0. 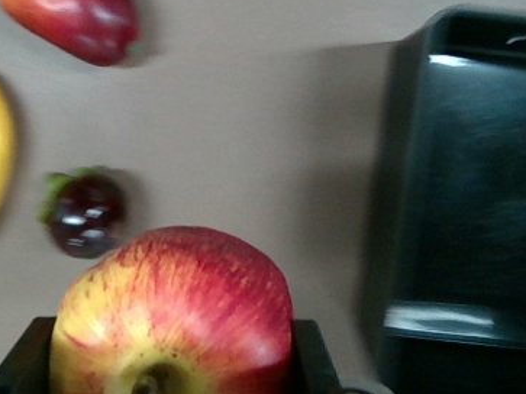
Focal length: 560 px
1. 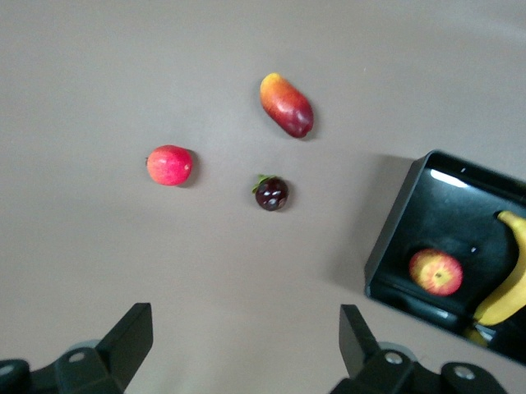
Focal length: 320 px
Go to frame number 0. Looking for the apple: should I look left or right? Left.
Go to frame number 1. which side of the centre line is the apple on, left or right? Right.
